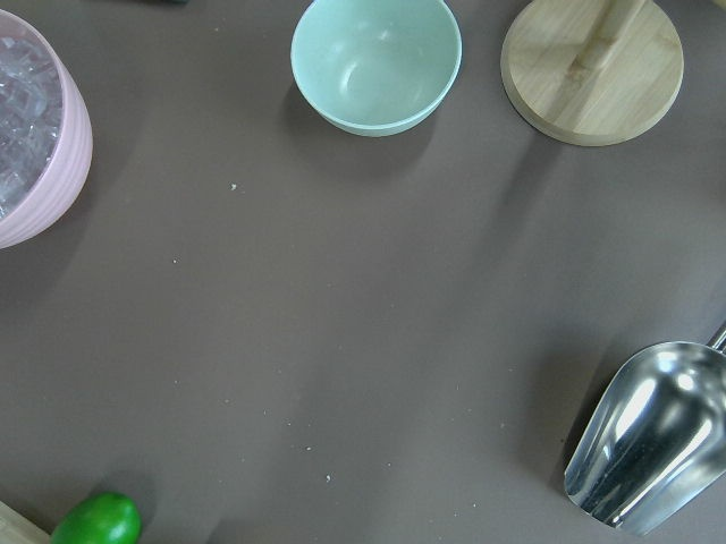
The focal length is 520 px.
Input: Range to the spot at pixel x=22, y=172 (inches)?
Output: ~16.2 inches
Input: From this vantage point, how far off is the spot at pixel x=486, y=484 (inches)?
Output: ~15.7 inches
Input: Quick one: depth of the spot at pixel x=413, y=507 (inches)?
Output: ~15.8 inches
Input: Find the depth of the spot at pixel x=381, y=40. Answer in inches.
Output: ~18.0 inches
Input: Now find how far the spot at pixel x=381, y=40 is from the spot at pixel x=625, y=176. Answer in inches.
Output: ~9.3 inches
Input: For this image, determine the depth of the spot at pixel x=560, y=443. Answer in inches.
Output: ~15.7 inches
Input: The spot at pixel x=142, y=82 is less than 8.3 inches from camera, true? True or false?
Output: false
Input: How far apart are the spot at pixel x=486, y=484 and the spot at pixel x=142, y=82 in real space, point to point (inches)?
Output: ~18.1 inches
